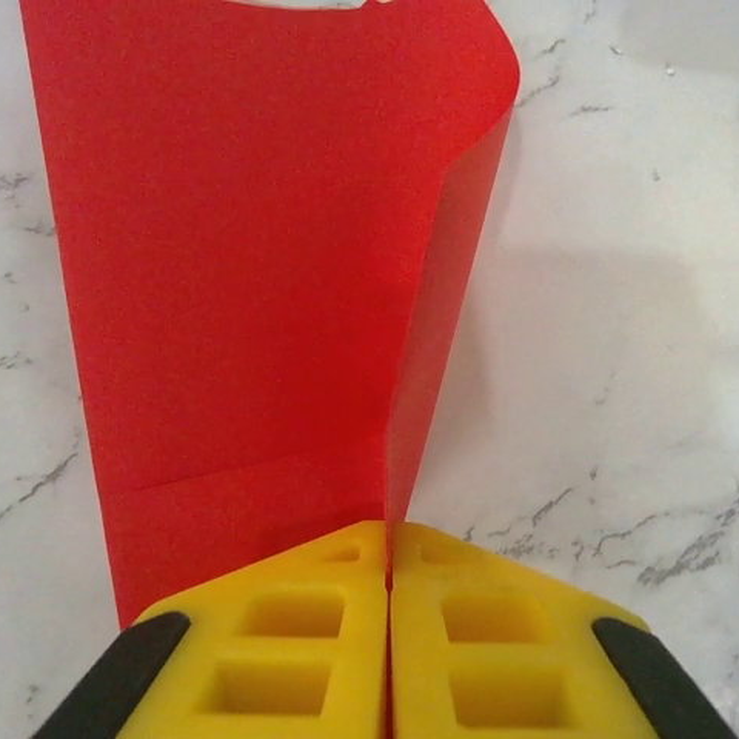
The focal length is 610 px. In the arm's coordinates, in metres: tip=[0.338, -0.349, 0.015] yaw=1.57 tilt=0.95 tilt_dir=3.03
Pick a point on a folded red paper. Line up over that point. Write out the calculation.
Folded red paper: at (248, 264)
Going straight down, the gripper lands at: (387, 557)
Gap right in the image ≈ -0.027 m
Gap up in the image ≈ 0.051 m
Image right, in the arm's axes = (cos(yaw), sin(yaw)) = (cos(1.57), sin(1.57)) = (0.001, 1.000)
Image up, in the arm's axes = (-sin(yaw), cos(yaw)) = (-1.000, 0.001)
Move = gap right × image right + gap up × image up = -0.027 × (0.001, 1.000) + 0.051 × (-1.000, 0.001) = (-0.051, -0.027) m
Goal = tip + move = (0.338, -0.349) + (-0.051, -0.027) = (0.287, -0.376) m
Length of the move = √((-0.051)² + (-0.027)²) = 0.058 m
Already lined up (within 0.02 m)? 0.058 ≥ 0.02, so no
